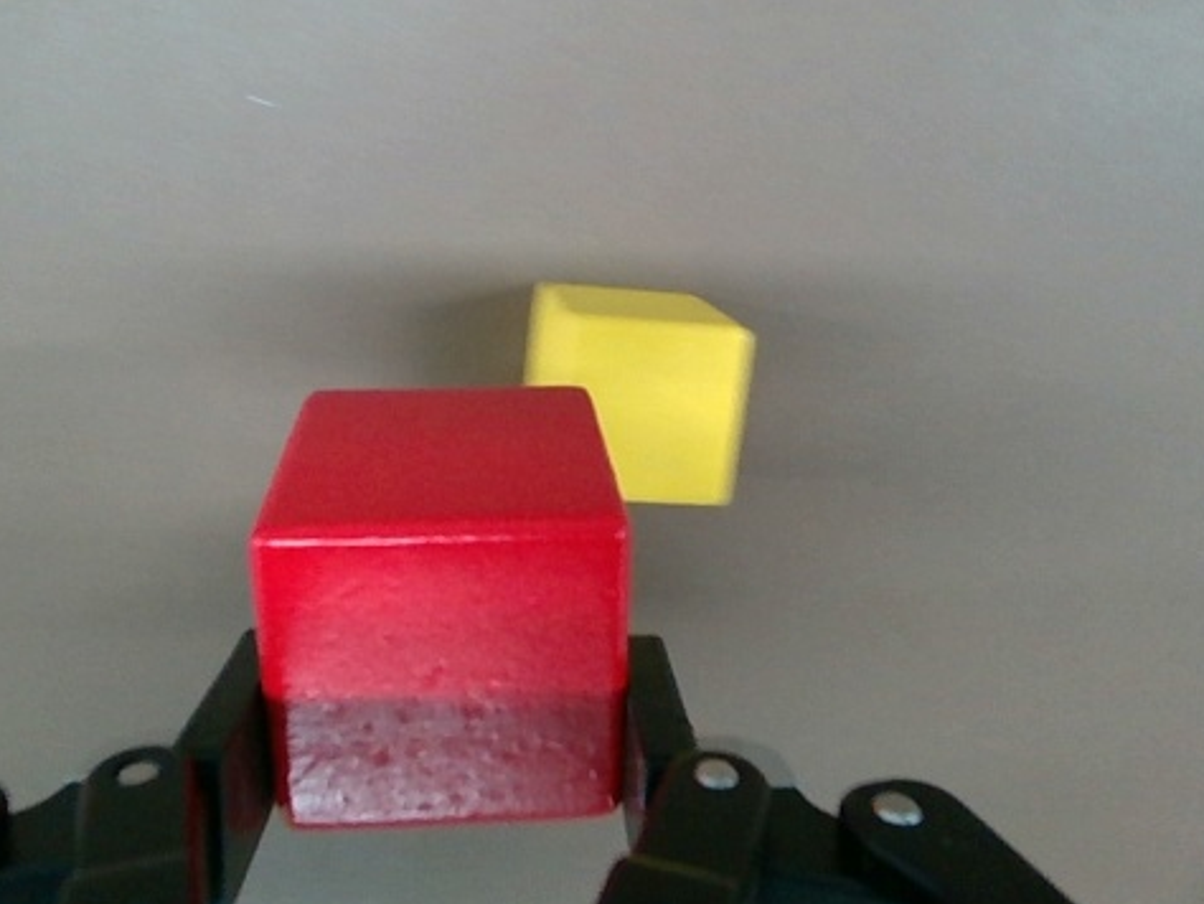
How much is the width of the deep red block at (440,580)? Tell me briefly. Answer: About 5.0 centimetres.
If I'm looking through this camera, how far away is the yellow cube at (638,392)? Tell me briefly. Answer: Depth: 25.5 centimetres.
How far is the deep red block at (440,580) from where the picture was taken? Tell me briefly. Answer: Estimated at 13.0 centimetres.
